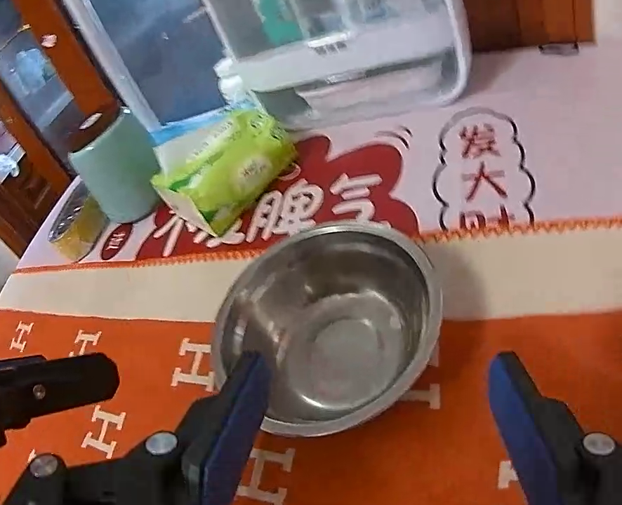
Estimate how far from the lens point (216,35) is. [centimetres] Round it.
60 cm
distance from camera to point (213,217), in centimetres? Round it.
42 cm
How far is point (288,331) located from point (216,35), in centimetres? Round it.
51 cm
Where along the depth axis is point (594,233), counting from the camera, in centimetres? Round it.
27 cm
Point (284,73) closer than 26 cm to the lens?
nope
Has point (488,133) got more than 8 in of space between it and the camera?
yep
